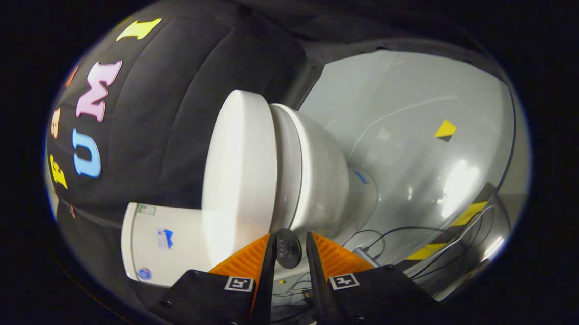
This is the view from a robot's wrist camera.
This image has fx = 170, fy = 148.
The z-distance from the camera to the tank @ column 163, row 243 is 310mm.
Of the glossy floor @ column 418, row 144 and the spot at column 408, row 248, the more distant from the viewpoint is the glossy floor @ column 418, row 144.
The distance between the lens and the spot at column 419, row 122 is 369mm.
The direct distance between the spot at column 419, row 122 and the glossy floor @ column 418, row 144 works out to 79mm.
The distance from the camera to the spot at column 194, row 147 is 768mm.
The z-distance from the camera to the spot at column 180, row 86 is 569mm.
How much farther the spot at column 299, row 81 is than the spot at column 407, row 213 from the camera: 533mm.
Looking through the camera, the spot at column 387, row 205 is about 410mm away.
